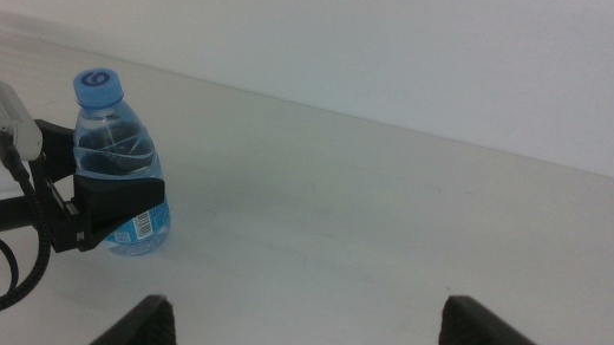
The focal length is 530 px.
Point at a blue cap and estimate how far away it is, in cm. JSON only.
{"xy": [99, 93], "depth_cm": 37.3}
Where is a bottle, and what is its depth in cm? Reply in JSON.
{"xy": [115, 153], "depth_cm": 39.9}
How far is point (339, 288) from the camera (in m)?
0.459
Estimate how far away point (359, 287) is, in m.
0.461
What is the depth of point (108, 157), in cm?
40.0
